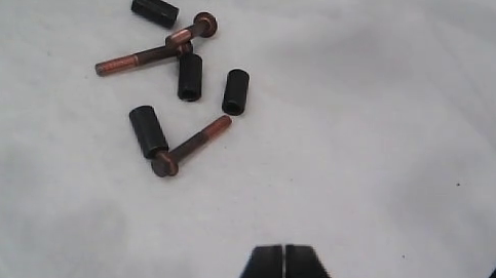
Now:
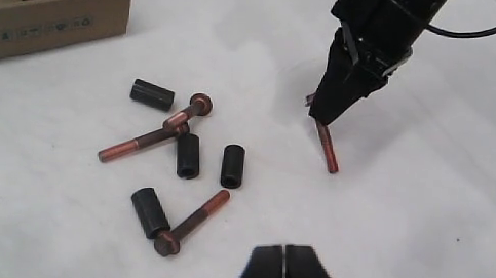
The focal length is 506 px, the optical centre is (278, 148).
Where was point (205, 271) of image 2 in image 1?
[203, 195]
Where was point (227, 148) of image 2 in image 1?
[231, 72]
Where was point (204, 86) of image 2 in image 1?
[210, 5]
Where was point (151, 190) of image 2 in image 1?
[150, 108]
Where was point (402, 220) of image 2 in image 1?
[404, 160]
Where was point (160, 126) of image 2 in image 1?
[162, 43]
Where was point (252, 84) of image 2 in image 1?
[260, 8]
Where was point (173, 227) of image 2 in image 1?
[171, 148]
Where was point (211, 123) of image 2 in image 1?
[215, 45]
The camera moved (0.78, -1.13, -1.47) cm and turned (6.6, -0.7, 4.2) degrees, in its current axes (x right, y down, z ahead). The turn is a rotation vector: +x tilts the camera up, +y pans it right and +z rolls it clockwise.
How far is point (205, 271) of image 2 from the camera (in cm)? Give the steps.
Match in image 1: (203, 195)
Lens distortion: small
With the camera's turn undone = (203, 195) rotated by (-6.6, 0.7, -4.2) degrees = (214, 260)
Parallax in y = 260 − 271 = -11 px
Pixels from centre = 260 − 148 = 112 px
Depth = (focal length × move down − pixels from centre × move ahead) ÷ parallax = (506 × (-1.13) − 112 × (-1.47)) ÷ (-11) = (-571.78 − (-164.64)) ÷ (-11) = -407.14 ÷ (-11) = 37.0 cm
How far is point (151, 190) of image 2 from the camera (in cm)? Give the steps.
Match in image 1: (150, 108)
Lens distortion: small
With the camera's turn undone = (150, 108) rotated by (-6.6, 0.7, -4.2) degrees = (156, 176)
Parallax in y = 176 − 190 = -14 px
Pixels from centre = 176 − 148 = 28 px
Depth = (focal length × move down − pixels from centre × move ahead) ÷ parallax = (506 × (-1.13) − 28 × (-1.47)) ÷ (-14) = (-571.78 − (-41.16)) ÷ (-14) = -530.62 ÷ (-14) = 37.9 cm
